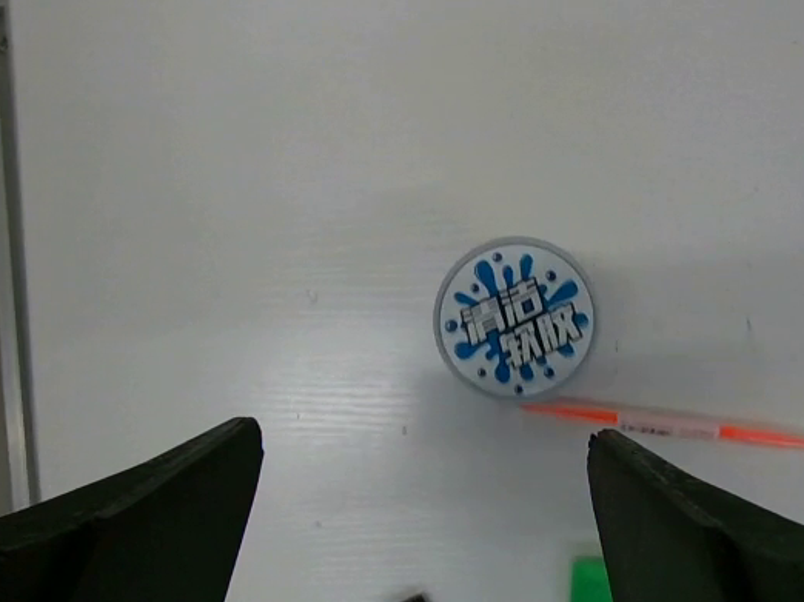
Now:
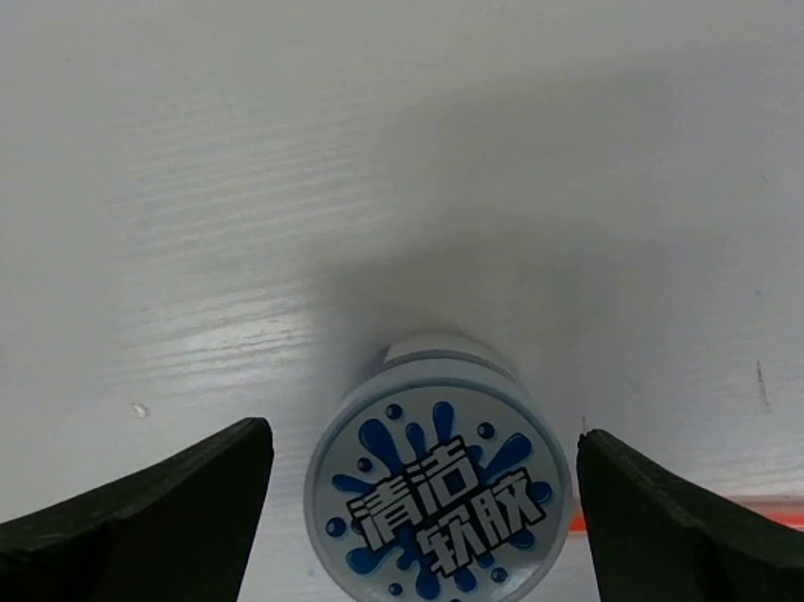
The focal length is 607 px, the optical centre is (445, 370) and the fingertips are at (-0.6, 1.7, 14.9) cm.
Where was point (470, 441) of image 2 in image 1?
[540, 281]
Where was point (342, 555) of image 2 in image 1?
[452, 345]
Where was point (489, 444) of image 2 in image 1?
[551, 284]
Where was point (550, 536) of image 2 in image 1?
[584, 351]
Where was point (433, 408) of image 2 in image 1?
[520, 257]
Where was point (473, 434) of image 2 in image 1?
[543, 277]
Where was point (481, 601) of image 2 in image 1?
[535, 389]
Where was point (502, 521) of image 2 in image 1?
[555, 336]
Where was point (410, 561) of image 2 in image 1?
[494, 354]
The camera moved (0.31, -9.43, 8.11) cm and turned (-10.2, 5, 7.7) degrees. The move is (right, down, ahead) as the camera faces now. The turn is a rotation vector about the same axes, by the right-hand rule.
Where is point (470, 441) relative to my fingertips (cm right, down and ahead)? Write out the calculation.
Same point in image 1: (540, 281)
Lens distortion: small
Without the rotation = (540, 281) rotated by (10.2, -5, -7.7) degrees = (469, 159)
Parallax in y = 159 - 441 = -282 px
Pixels from centre = 159 - 370 = -211 px
Depth = (focal length · move down - pixels from centre · move ahead) / parallax = (607 · (-9.43) - (-211) · 8.11) / (-282) = (-5724.01 - (-1711.21)) / (-282) = -4012.8 / (-282) = 14.2 cm
Right of the camera = (x - centre x) · depth / focal length = (470 - 445) · 14.2 / 607 = 0.6 cm
Down from the camera = (y - centre y) · depth / focal length = (441 - 370) · 14.2 / 607 = 1.7 cm
From the fingertips = (right, down, depth) - fingertips = (0.6, 1.7, 14.2) - (-0.6, 1.7, 14.9) = (1.2, 0.0, -0.7) cm
Is that point where the fingertips would close? yes
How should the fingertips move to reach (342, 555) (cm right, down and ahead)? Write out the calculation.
Same point in image 1: (452, 345)
Lens distortion: small
Without the rotation = (452, 345) rotated by (10.2, -5, -7.7) degrees = (388, 238)
Parallax in y = 238 - 555 = -317 px
Pixels from centre = 238 - 370 = -132 px
Depth = (focal length · move down - pixels from centre · move ahead) / parallax = (607 · (-9.43) - (-132) · 8.11) / (-317) = (-5724.01 - (-1070.52)) / (-317) = -4653.49 / (-317) = 14.7 cm
Right of the camera = (x - centre x) · depth / focal length = (342 - 445) · 14.7 / 607 = -2.5 cm
Down from the camera = (y - centre y) · depth / focal length = (555 - 370) · 14.7 / 607 = 4.5 cm
From the fingertips = (right, down, depth) - fingertips = (-2.5, 4.5, 14.7) - (-0.6, 1.7, 14.9) = (-1.9, 2.8, -0.2) cm
Is that point where the fingertips would close? maybe
